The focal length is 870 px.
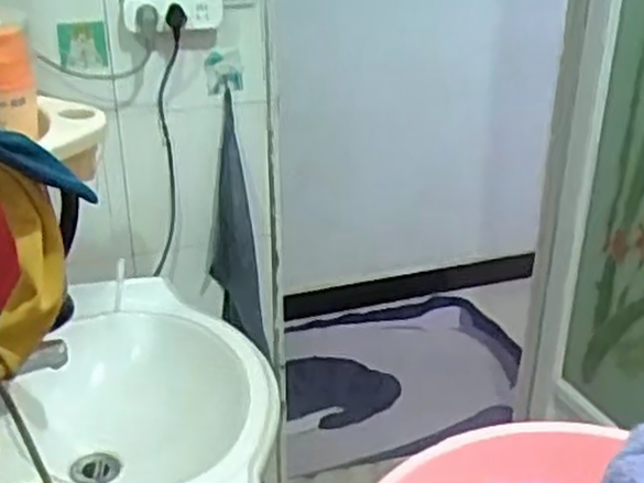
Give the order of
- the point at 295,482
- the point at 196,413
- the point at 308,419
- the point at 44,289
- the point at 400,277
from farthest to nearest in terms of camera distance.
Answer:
the point at 400,277 → the point at 308,419 → the point at 295,482 → the point at 196,413 → the point at 44,289

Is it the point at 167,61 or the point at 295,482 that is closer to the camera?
the point at 167,61

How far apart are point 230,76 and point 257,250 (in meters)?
0.310

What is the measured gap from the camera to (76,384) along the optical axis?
1.064 m

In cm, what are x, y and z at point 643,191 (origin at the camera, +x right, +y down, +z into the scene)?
(52.8, -8.0, 146.1)

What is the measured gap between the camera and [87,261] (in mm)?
1366

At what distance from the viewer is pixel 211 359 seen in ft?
3.660

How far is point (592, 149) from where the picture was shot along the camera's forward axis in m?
1.806

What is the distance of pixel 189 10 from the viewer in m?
1.256

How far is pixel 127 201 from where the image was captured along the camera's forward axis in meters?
1.368

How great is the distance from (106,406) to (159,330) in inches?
4.73

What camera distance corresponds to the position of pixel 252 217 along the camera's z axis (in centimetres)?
145.3

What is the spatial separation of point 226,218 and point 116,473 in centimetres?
49.4

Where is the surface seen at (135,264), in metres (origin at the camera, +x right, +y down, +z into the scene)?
(-0.303, 0.038, 1.401)

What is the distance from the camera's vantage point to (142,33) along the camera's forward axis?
1.258 meters

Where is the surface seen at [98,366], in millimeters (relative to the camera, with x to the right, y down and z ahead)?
(-279, 156, 1064)

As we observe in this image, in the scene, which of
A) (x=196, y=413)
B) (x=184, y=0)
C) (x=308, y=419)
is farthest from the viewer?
(x=308, y=419)

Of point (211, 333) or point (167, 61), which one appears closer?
point (211, 333)

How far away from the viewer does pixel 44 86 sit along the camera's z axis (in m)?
1.245

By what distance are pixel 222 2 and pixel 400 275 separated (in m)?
1.536

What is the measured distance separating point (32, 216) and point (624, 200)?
1.236 meters

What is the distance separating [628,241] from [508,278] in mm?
1305

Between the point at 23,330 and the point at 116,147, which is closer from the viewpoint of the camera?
the point at 23,330
